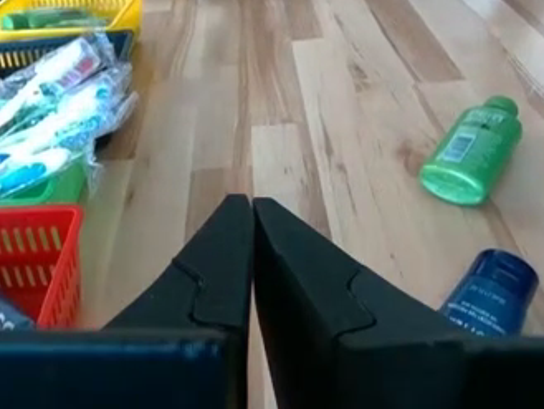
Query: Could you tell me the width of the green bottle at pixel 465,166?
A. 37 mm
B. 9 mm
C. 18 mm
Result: A
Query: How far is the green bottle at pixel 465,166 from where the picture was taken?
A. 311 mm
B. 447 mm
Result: A
